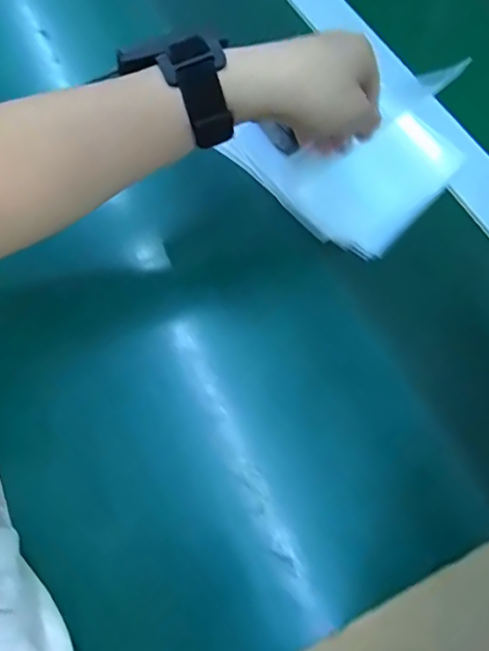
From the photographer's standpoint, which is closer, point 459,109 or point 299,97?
point 299,97

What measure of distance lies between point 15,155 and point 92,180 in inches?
1.76

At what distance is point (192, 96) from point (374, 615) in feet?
1.022

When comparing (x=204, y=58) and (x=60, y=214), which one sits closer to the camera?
(x=204, y=58)

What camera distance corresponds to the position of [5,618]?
0.651 feet

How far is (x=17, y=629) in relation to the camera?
204mm

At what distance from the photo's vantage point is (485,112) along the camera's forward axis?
79.4cm

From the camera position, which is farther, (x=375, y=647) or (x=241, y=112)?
(x=375, y=647)

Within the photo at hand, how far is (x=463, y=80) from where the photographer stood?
787 mm

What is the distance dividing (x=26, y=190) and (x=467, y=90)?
0.767 m

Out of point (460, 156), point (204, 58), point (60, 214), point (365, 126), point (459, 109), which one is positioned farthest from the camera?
point (459, 109)

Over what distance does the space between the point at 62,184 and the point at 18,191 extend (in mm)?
25

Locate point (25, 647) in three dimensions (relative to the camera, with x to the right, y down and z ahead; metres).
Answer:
(-0.089, 0.128, 0.208)

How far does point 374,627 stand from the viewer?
308 millimetres

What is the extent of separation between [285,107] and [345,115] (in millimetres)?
42

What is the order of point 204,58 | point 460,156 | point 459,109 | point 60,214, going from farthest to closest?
point 459,109 > point 460,156 > point 60,214 > point 204,58

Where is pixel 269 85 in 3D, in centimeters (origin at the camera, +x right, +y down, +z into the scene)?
(1.3, -13.3, 26.7)

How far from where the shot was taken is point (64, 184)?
0.911 ft

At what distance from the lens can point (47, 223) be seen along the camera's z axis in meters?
0.290

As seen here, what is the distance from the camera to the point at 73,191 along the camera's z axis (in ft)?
0.930

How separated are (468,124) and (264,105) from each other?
660mm

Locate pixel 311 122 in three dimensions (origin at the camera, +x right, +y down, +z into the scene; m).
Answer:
(0.041, -0.126, 0.301)

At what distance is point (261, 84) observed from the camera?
265 mm
